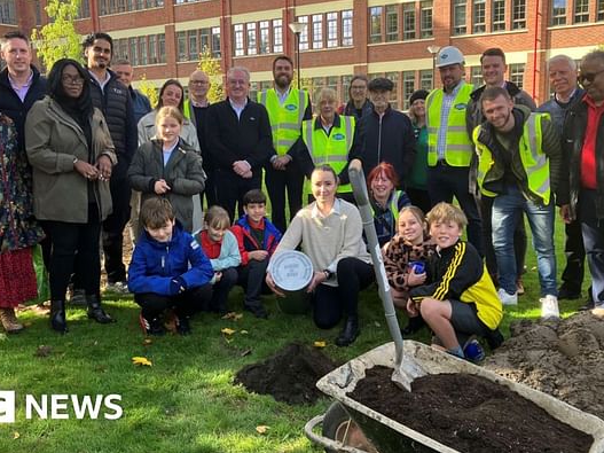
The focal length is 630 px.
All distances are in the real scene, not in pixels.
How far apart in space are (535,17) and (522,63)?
0.65m

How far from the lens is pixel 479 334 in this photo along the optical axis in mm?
3788

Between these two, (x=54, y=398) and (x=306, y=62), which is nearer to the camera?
(x=54, y=398)

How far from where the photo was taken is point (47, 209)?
4.19 metres

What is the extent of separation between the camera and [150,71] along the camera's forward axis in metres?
10.3

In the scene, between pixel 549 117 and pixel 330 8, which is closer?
pixel 549 117

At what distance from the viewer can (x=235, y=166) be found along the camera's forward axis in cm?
563

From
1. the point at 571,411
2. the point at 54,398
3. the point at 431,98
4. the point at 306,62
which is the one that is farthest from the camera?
the point at 306,62

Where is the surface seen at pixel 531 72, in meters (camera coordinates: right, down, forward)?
(2.00, -1.34, 5.58)

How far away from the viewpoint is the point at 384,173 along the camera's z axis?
4.77 metres

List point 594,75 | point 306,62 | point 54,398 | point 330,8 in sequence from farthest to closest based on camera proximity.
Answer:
point 306,62, point 330,8, point 594,75, point 54,398

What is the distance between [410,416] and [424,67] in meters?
5.76

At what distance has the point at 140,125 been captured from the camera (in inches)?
219

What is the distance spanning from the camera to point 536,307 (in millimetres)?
4868

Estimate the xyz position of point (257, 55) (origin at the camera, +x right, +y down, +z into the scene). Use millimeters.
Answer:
(-735, -2806, 10415)

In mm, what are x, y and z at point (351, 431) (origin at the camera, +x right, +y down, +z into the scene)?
(198, 827, 2559)

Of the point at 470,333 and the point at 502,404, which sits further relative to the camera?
the point at 470,333

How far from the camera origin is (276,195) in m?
6.17

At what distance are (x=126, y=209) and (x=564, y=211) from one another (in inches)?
134

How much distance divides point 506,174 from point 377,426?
3059mm

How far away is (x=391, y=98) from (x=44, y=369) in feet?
12.4

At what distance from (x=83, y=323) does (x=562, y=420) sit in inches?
134

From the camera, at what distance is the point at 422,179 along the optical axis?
19.5 feet
